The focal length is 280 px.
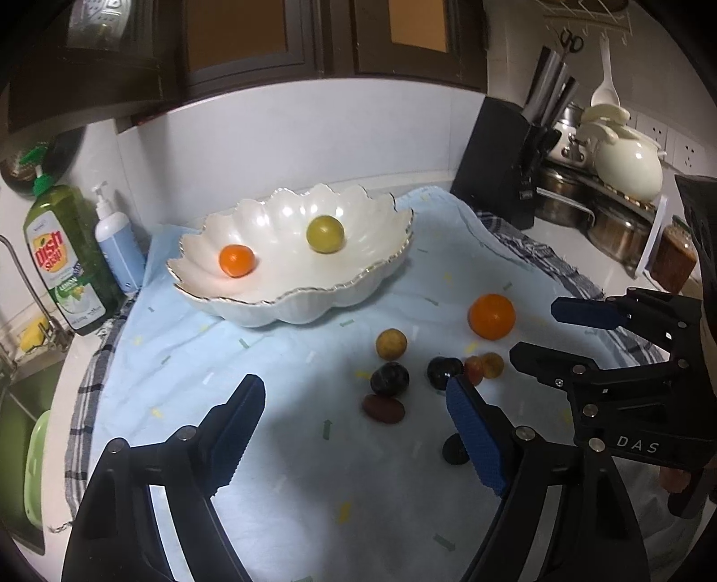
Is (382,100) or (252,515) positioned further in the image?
(382,100)

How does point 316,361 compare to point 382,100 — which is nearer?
point 316,361

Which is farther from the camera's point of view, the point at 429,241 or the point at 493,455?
the point at 429,241

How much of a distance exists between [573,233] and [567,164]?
144mm

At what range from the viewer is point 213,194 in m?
0.363

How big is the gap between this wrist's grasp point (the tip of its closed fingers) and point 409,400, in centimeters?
8.6

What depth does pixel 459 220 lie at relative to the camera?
1.363 feet

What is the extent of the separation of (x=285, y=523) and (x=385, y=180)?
0.508 m

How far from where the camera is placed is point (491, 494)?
0.431 ft

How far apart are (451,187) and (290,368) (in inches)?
18.56

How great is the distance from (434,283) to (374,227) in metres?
0.110

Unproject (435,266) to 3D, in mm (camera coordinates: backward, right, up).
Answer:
(-328, 99, 47)

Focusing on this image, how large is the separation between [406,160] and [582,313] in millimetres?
428

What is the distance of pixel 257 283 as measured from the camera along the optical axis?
1.024 ft

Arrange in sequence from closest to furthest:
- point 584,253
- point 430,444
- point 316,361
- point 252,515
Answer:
point 252,515 → point 430,444 → point 316,361 → point 584,253

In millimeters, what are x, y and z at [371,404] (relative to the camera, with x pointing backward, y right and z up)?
(-185, 11, -70)

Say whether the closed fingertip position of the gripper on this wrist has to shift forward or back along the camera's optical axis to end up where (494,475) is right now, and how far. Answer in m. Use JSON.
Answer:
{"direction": "back", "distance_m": 0.070}

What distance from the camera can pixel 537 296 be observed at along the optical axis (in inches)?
10.52

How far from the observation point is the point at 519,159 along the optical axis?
0.329 meters

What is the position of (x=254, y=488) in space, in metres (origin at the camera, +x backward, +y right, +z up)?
(-0.145, -0.067, -0.123)

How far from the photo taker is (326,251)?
0.342 meters

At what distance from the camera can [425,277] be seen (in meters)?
0.311

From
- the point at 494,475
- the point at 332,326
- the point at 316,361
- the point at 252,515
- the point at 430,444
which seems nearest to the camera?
the point at 494,475

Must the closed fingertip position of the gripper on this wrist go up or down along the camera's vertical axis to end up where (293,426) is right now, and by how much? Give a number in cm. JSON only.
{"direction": "down", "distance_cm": 5.5}

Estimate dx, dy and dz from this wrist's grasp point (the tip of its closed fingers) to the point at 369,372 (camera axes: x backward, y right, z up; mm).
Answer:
(-88, 12, -20)

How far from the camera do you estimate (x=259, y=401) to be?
0.103 m

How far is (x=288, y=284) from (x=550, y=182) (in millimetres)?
525
